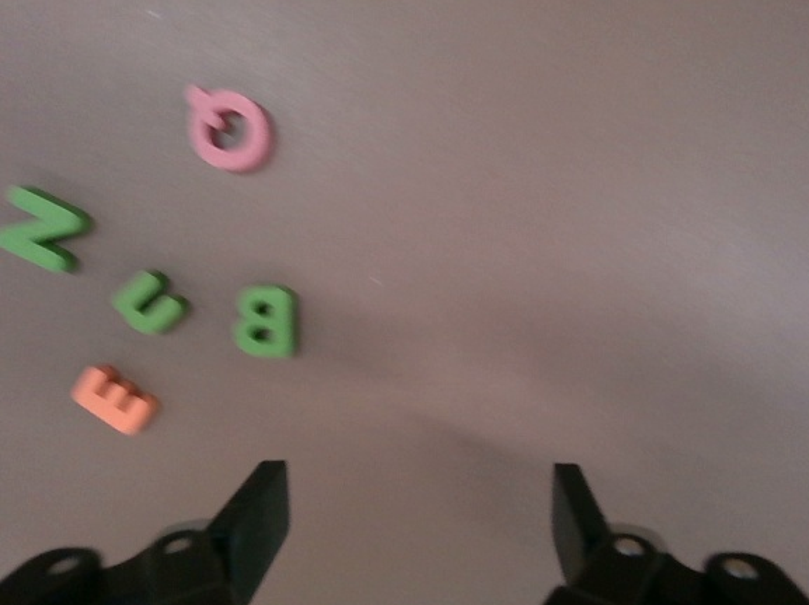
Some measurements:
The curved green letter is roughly 0.028m across.
